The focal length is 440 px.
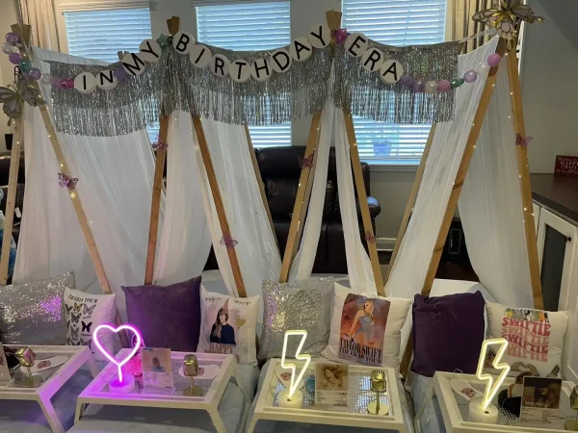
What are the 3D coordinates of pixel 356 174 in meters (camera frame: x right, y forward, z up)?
(0.31, 2.04, 0.19)

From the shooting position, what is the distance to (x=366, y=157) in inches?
174

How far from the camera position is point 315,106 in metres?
1.95

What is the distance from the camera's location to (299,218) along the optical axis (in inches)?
85.8

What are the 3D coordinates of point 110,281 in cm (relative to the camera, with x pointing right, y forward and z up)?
(-102, 251, -37)

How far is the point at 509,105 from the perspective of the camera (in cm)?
199

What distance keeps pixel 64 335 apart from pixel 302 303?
4.00 ft

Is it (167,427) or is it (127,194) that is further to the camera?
(127,194)

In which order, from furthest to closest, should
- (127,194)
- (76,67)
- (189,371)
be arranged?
(127,194) > (76,67) > (189,371)

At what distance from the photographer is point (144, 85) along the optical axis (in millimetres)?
2008

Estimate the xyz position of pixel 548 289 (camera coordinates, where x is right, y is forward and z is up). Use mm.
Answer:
(1437, 2438, -402)

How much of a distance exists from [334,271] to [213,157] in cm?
173

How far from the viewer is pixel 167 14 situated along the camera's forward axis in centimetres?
435

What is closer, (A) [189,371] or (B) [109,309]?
(A) [189,371]

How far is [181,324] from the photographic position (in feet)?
7.04

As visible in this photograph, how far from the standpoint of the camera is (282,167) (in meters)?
4.07

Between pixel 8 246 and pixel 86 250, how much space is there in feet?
1.35

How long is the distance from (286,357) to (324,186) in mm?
842

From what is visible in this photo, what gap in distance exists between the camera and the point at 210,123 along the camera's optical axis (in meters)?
2.23

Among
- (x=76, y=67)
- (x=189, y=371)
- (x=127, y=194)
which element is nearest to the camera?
(x=189, y=371)

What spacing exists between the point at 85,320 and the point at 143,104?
3.60 feet

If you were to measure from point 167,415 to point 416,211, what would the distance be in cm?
149

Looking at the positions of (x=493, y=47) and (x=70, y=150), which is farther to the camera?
(x=70, y=150)
